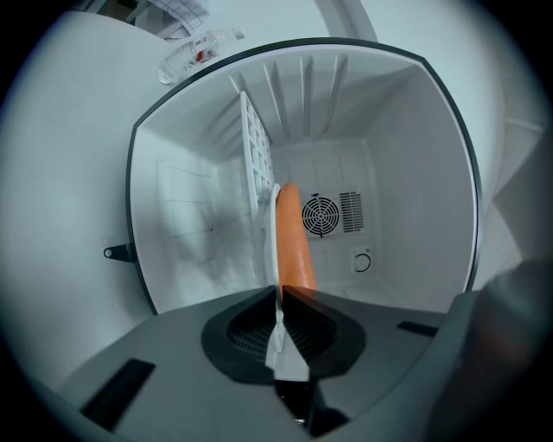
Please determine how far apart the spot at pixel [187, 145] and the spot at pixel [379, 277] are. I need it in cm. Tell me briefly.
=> Estimated: 48.1 cm.
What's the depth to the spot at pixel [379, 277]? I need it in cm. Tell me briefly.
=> Roughly 24.2 cm.
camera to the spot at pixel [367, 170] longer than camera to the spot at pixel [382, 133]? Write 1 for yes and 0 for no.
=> 1
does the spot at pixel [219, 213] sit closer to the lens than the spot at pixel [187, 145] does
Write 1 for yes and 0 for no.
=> 0
